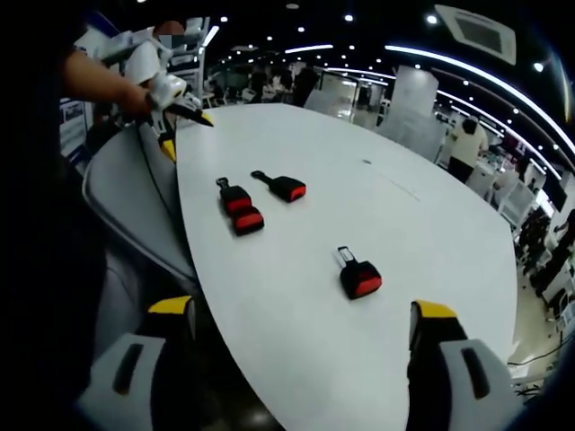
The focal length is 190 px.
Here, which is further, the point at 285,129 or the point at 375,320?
the point at 285,129

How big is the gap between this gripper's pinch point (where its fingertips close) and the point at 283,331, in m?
0.105

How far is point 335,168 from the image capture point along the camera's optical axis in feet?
1.829

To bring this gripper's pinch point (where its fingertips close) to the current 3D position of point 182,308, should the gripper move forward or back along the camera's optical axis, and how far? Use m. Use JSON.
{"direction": "back", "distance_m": 0.046}

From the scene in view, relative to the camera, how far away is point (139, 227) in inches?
7.19

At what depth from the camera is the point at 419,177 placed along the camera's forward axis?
0.634m

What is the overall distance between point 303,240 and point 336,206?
0.427ft

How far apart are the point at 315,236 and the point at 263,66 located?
20.661 ft

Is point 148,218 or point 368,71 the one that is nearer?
point 148,218

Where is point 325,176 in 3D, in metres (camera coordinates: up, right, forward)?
(0.118, 0.089, 0.506)

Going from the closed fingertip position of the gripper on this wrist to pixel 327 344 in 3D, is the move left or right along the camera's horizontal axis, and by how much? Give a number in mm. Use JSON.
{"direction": "right", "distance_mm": 37}

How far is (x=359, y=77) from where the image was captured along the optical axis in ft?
14.264

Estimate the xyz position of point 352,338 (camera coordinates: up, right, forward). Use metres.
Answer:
(-0.148, 0.074, 0.196)

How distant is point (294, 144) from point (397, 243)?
543 mm

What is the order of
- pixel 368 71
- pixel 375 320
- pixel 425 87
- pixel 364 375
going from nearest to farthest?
pixel 364 375, pixel 375 320, pixel 425 87, pixel 368 71

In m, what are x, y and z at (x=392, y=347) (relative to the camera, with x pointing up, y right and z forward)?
(-0.168, 0.129, 0.181)

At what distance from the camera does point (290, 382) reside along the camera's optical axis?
0.492ft

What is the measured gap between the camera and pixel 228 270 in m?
0.257

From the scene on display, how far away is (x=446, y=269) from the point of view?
0.933 ft

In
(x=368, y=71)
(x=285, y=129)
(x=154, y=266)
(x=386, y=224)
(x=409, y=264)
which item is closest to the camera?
(x=154, y=266)

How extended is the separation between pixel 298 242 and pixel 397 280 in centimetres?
17.9

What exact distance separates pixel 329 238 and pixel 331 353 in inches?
7.62

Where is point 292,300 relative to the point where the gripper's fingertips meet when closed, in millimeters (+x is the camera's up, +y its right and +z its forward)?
(-44, -5, 108)

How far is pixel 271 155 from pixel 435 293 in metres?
0.574

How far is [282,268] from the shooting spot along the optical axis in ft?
0.887

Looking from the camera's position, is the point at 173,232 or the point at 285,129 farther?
the point at 285,129

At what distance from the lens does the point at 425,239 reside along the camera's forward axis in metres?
0.350
